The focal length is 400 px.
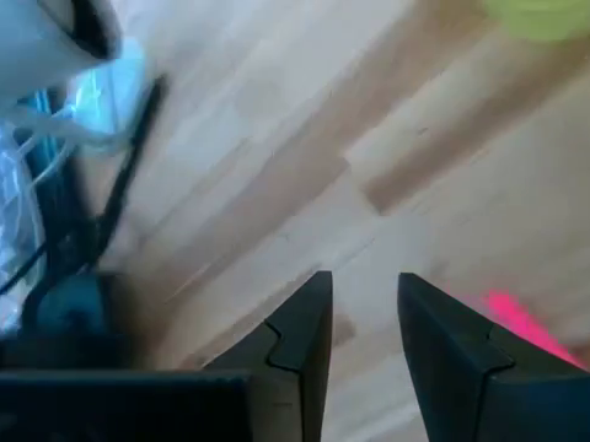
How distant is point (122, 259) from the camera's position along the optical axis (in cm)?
31.5

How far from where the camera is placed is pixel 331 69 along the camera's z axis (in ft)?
0.733

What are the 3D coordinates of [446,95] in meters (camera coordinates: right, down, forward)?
(0.071, -0.059, 0.181)

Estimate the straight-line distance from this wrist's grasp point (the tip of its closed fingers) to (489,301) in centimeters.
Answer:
7.7

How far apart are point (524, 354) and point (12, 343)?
30.0 centimetres

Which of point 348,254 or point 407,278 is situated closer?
point 407,278

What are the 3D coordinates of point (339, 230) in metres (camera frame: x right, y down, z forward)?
(0.024, 0.005, 0.204)

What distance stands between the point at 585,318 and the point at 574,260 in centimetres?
2.1

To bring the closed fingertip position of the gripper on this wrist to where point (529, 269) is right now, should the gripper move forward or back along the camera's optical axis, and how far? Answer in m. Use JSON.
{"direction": "forward", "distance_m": 0.041}

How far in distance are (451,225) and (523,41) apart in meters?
0.086

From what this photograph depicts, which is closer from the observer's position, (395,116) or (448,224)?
(448,224)

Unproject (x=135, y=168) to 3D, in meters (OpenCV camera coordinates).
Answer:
(-0.122, -0.040, 0.322)

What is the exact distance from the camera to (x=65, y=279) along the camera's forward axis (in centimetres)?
30.8

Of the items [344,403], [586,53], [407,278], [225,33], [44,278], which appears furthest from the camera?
[44,278]

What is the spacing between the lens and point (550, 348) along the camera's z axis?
14.0 centimetres

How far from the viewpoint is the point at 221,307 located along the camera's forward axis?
0.246m

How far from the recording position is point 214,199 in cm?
26.4

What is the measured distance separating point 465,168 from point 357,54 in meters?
0.091

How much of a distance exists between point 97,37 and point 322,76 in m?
0.175

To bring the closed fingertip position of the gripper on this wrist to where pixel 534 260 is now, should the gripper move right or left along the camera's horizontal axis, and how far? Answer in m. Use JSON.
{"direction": "right", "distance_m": 0.074}

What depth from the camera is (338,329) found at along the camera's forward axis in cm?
19.6

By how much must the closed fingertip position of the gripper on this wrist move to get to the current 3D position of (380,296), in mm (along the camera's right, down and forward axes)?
(20, 16, 78)

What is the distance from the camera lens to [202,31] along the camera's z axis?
30.0 centimetres

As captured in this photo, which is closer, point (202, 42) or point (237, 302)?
point (237, 302)

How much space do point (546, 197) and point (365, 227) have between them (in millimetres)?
81

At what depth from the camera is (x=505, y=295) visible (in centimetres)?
15.3

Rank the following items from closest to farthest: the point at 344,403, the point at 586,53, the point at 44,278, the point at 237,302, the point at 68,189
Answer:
the point at 586,53 < the point at 344,403 < the point at 237,302 < the point at 44,278 < the point at 68,189
